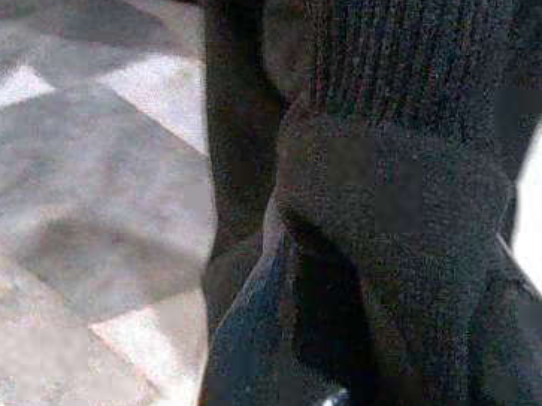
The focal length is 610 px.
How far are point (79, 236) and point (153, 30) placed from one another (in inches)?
15.91

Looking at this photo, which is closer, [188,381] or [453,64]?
[453,64]

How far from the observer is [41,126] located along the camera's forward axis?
101.0cm

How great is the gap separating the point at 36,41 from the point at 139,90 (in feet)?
0.78

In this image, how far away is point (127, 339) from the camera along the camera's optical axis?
32.35 inches

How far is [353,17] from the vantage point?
0.06m

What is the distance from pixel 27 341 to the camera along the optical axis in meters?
0.83

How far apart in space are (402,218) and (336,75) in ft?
0.06

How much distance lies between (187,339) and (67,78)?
515 mm

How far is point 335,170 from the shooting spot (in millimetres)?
62

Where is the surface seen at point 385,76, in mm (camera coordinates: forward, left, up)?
(60, -12, 13)

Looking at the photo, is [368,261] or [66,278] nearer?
[368,261]

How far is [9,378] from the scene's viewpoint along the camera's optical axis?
2.667 feet

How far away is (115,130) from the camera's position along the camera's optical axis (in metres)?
0.99

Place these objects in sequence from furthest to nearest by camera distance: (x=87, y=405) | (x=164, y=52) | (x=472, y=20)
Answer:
(x=164, y=52)
(x=87, y=405)
(x=472, y=20)

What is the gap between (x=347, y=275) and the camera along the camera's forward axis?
65 mm

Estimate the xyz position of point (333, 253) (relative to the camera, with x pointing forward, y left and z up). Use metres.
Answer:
(0.065, -0.007, -0.005)

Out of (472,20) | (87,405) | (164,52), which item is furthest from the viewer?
(164,52)

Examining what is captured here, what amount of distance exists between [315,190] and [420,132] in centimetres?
1.2

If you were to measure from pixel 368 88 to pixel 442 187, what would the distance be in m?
0.01

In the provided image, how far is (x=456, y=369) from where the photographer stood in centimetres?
5.6

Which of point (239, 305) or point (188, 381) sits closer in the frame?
point (239, 305)

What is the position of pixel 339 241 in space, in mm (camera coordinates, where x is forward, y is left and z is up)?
(62, -7, -4)
